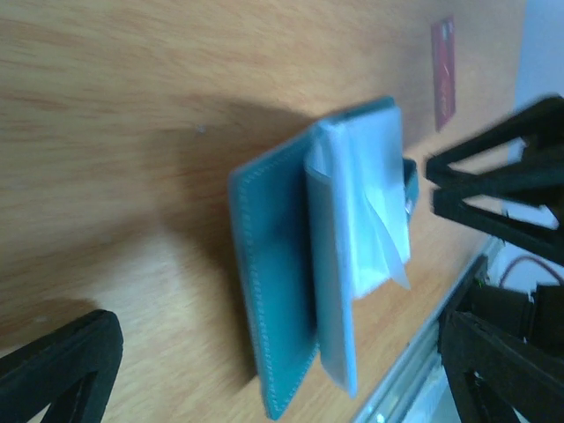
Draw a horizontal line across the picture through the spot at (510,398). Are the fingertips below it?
No
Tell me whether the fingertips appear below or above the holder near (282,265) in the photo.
Below
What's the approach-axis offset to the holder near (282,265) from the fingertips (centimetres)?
Approx. 3.3 centimeters
